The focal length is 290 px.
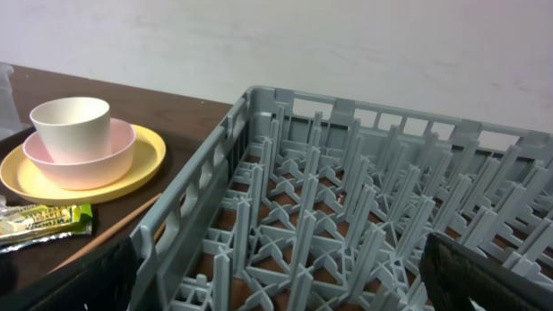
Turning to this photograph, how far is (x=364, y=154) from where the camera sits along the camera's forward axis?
46.3cm

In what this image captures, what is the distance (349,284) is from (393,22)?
436mm

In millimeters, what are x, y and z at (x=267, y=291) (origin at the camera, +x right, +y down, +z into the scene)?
(-8, 116, 248)

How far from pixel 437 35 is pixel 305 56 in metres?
0.228

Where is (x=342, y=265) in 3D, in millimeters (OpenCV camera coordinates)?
(65, 108, 285)

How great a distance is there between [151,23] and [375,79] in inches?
17.91

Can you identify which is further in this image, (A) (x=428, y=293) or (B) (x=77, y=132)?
(B) (x=77, y=132)

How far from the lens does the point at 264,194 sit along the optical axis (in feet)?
1.172

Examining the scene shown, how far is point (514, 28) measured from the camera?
0.468 m

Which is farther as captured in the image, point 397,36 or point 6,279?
point 397,36

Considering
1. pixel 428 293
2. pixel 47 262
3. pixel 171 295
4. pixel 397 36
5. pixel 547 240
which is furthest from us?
pixel 397 36

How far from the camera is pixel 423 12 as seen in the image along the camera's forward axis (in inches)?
18.91

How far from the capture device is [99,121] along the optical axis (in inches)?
12.48

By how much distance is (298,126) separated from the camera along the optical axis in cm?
46.2

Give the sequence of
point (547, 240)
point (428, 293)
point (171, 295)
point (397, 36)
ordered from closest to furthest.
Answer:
1. point (428, 293)
2. point (171, 295)
3. point (547, 240)
4. point (397, 36)

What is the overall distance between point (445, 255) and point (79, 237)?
12.65 inches

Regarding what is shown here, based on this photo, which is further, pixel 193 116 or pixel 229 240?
pixel 193 116

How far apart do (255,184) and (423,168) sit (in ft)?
0.858

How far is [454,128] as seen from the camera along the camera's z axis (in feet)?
1.279

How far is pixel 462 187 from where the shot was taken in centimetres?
31.3

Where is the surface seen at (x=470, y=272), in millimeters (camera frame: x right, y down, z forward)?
(48, 29, 72)

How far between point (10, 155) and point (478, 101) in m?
0.724

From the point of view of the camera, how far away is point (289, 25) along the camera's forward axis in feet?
1.733
